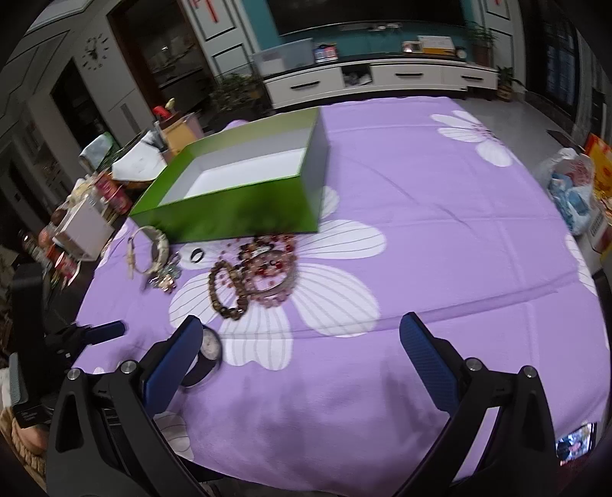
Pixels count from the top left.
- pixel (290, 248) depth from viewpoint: 243 millimetres
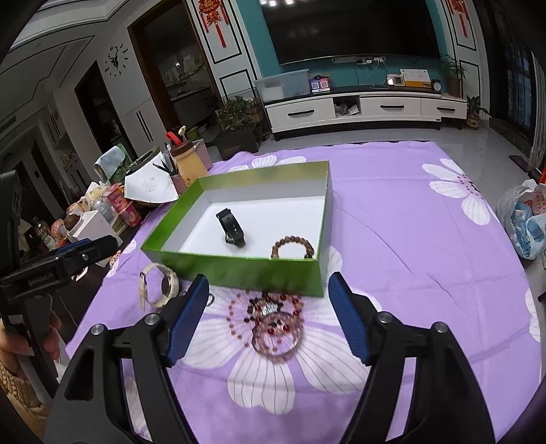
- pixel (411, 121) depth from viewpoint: 1460 millimetres
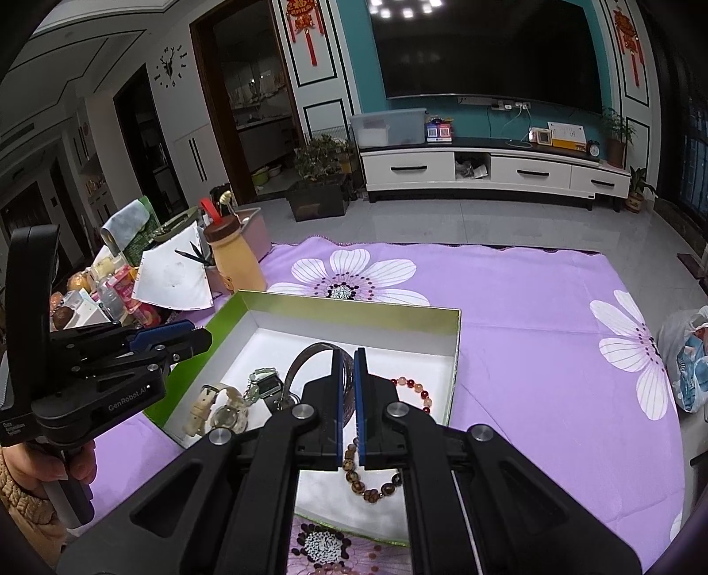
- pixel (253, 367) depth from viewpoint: 325 millimetres
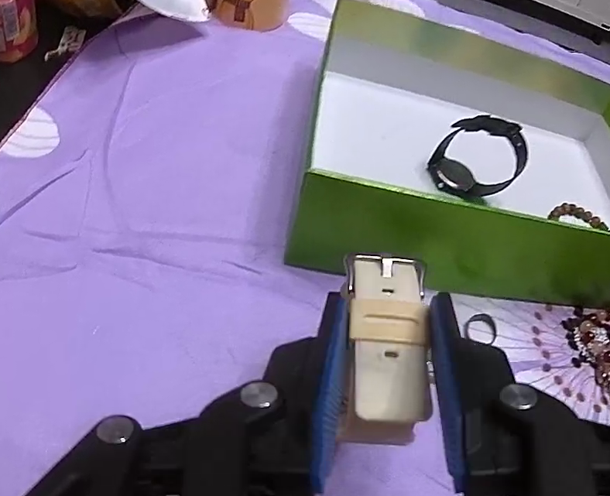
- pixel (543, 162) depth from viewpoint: 370 millimetres
